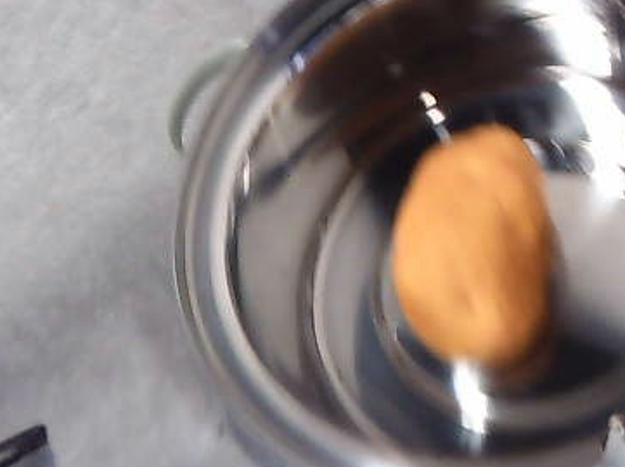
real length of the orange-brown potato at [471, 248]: 9.2 centimetres
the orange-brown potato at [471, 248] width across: 5.9 centimetres
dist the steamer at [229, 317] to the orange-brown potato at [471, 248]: 9.3 centimetres
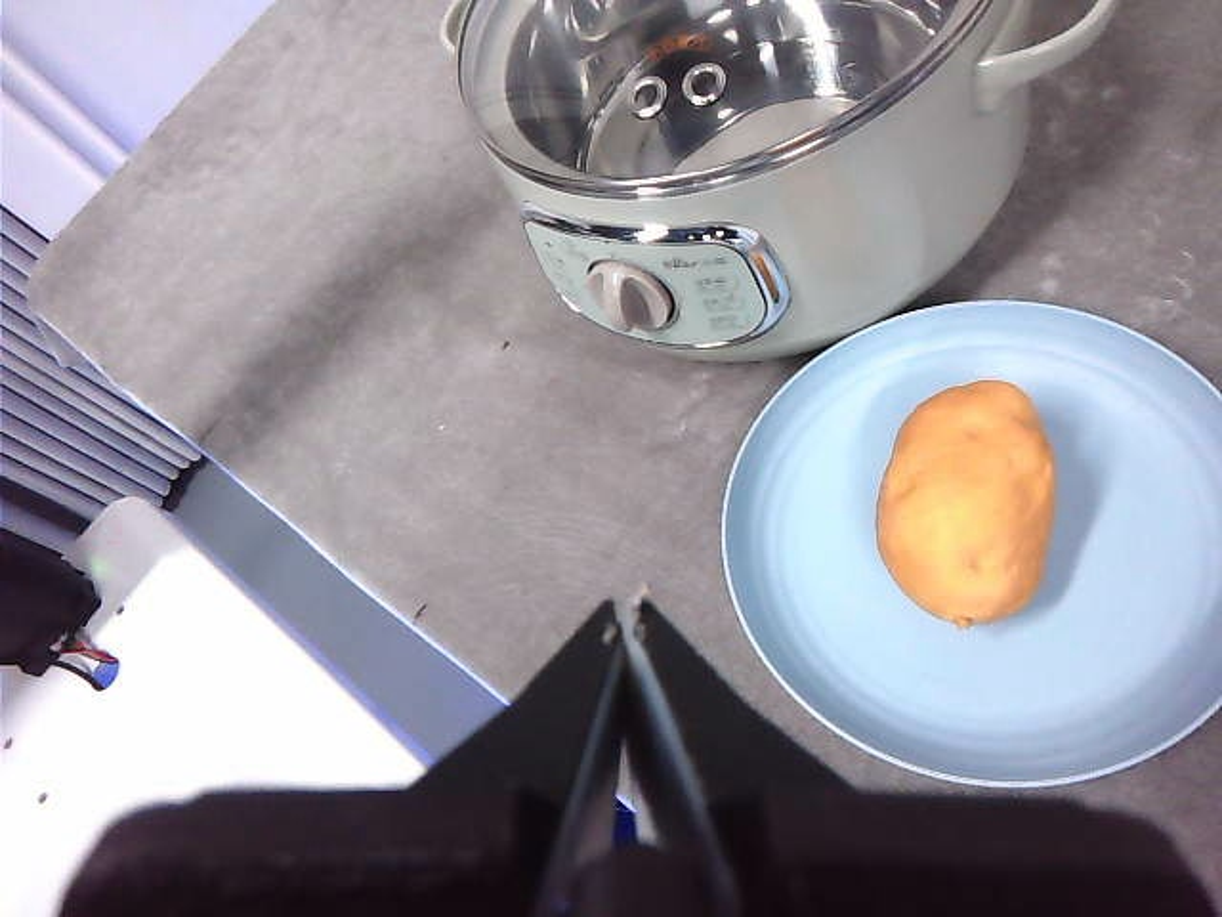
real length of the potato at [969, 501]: 9.2 centimetres
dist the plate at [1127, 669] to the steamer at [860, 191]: 20.0 centimetres
